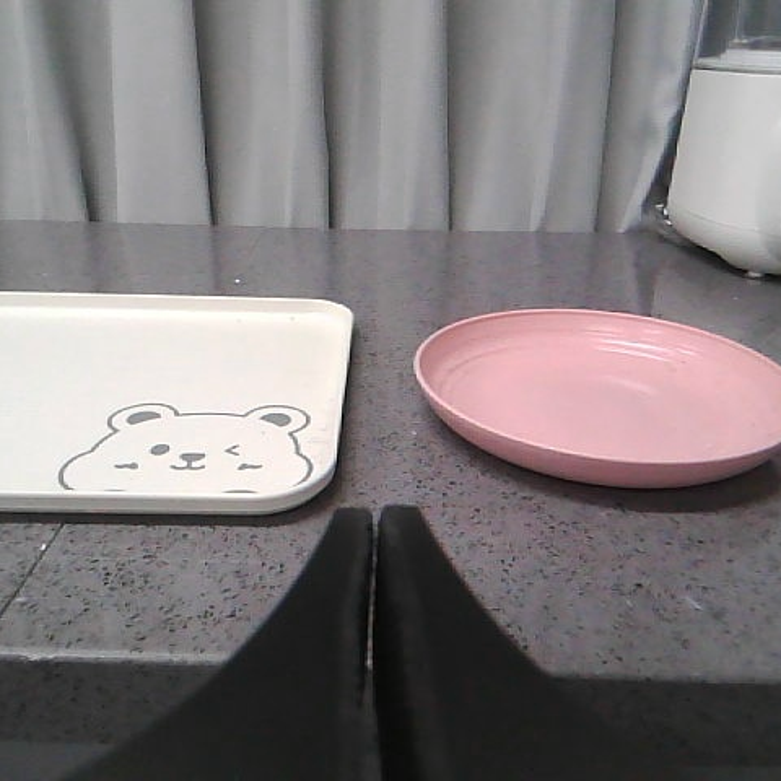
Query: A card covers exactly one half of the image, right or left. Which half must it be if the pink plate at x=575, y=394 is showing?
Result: left
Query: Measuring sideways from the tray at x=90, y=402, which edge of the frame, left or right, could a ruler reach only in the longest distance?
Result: right
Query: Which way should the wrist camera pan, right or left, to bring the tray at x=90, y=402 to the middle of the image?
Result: left
